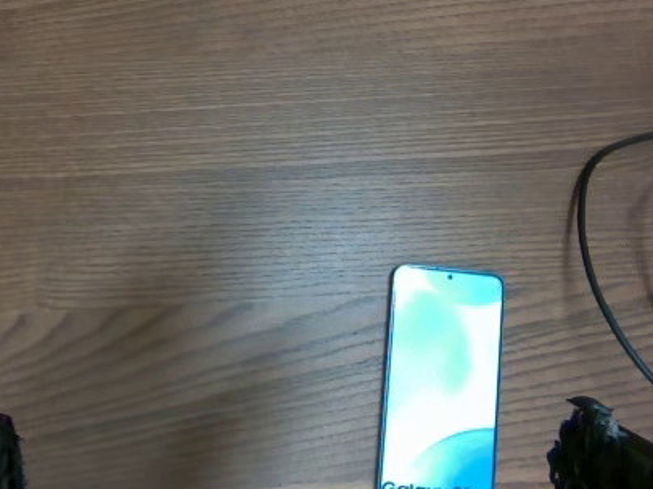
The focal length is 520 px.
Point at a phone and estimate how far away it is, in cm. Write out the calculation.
Position in the image: (441, 388)
Endpoints: (385, 388), (498, 395)
Size in the image = sqrt((498 - 385)^2 + (395 - 388)^2) = 113 px
True size ≈ 7.5 cm
Distance from the camera = focal length * true size / size in the image = 520 * 7.5 / 113 = 34.5 cm
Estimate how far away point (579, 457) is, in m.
0.09
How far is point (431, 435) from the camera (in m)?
0.34
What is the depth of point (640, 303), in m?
0.36
